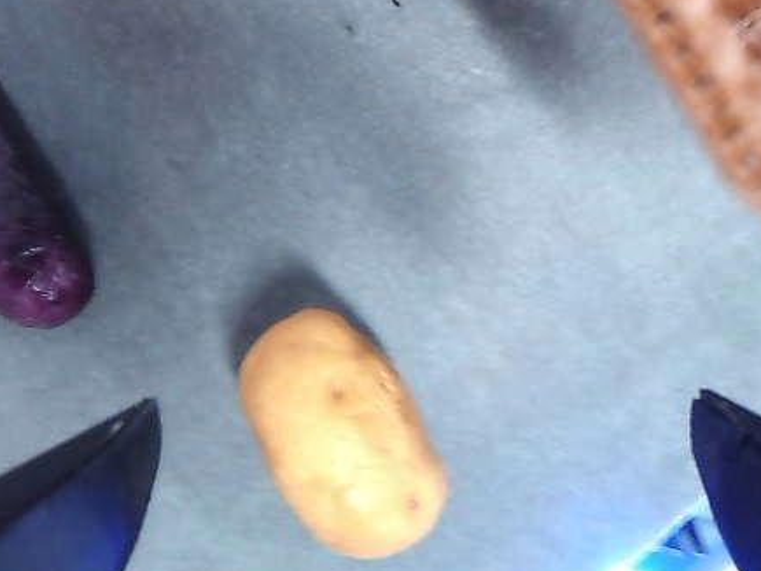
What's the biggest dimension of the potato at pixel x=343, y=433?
~3.5 inches.
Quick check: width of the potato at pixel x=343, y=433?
~2.1 inches.
